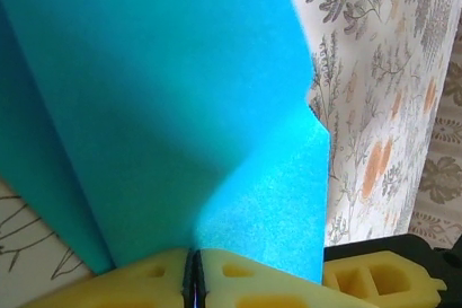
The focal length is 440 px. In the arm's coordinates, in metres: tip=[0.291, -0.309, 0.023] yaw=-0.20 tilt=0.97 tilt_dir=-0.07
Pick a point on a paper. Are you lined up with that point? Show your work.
Paper: at (104, 6)
Where the gripper would land if it went straight down: (164, 253)
Gap right in the image ≈ -0.015 m
Gap up in the image ≈ 0.056 m
Image right, in the arm's axes = (cos(yaw), sin(yaw)) = (cos(-0.20), sin(-0.20)) = (0.980, -0.199)
Image up, in the arm's axes = (-sin(yaw), cos(yaw)) = (0.199, 0.980)
Move = gap right × image right + gap up × image up = -0.015 × (0.980, -0.199) + 0.056 × (0.199, 0.980) = (-0.004, 0.058) m
New position = tip + move = (0.291, -0.309) + (-0.004, 0.058) = (0.287, -0.251) m
Length of the move = √((-0.004)² + 0.058²) = 0.058 m
Lined up (within 0.02 m)? 0.058 ≥ 0.02, so no
